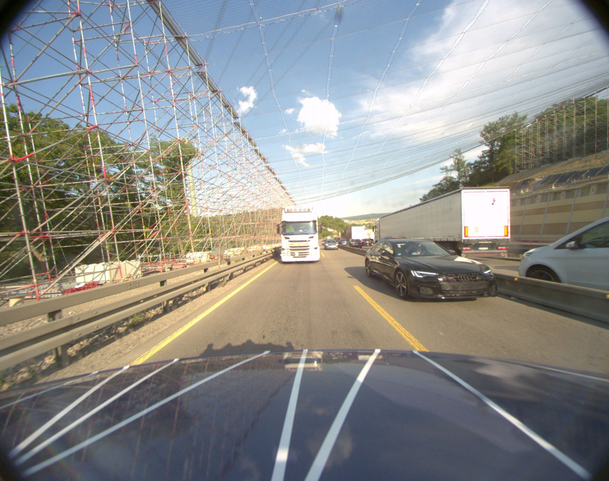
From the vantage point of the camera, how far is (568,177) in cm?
5400

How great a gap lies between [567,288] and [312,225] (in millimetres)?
12930

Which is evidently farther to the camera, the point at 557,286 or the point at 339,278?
the point at 339,278

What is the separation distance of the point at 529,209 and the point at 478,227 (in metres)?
62.4

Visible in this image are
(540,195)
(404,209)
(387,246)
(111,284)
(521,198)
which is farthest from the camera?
(521,198)

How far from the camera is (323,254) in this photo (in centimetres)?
2246

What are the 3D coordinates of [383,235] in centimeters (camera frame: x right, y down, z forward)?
(880, -82, 2410)

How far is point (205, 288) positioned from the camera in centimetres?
673

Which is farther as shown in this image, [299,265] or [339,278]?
[299,265]

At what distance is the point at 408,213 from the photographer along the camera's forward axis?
18.0 meters

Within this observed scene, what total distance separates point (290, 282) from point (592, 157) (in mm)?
92476

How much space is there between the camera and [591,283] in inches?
165

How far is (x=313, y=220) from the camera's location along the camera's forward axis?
1428 cm

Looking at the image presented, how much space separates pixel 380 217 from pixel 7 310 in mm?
26127

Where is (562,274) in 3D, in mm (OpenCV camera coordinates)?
(5907, 738, 4918)

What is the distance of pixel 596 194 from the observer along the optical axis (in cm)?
4068

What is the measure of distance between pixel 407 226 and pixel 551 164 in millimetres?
86417

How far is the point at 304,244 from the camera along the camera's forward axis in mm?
13150

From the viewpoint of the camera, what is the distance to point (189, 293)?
204 inches

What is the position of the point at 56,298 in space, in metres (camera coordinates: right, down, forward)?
(-8.17, 1.83, 7.03)

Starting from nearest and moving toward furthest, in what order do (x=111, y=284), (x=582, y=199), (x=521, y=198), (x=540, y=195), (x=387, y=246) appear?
(x=387, y=246) → (x=111, y=284) → (x=582, y=199) → (x=540, y=195) → (x=521, y=198)

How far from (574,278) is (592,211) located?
6180 cm

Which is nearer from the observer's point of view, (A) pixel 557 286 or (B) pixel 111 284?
(A) pixel 557 286
